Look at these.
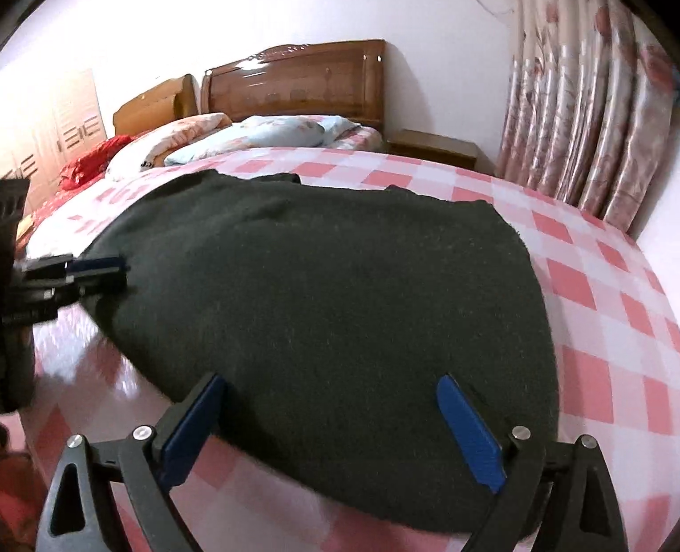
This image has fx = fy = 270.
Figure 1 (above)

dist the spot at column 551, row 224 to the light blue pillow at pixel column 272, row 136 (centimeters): 97.7
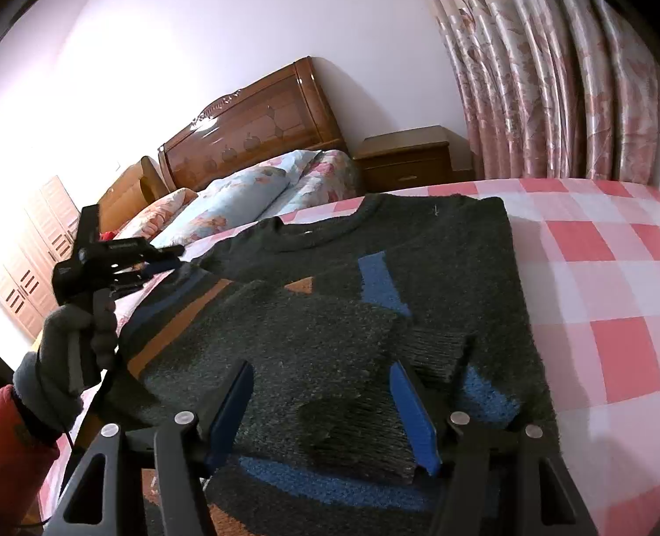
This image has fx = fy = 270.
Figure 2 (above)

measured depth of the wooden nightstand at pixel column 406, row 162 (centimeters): 117.7
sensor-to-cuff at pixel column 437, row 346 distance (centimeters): 11.7
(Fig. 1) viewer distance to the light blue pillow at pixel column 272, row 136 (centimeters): 94.3
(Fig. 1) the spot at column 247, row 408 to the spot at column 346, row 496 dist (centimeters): 5.8
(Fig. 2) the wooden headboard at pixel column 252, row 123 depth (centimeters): 147.8
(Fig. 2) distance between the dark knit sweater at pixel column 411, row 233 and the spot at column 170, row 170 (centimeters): 228.2
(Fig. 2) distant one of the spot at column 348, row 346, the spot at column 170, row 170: spot at column 170, row 170
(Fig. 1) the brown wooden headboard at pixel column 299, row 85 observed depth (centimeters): 146.0
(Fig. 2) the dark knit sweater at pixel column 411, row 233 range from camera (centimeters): 21.0
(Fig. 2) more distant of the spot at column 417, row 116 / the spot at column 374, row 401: spot at column 417, row 116
